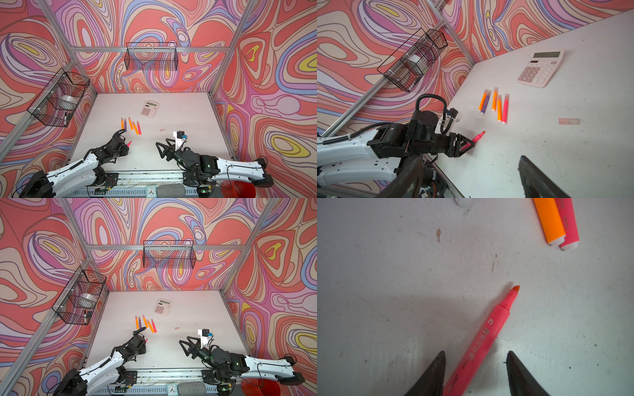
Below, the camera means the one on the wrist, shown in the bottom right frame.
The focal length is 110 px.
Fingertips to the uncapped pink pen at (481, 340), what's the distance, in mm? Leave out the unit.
16

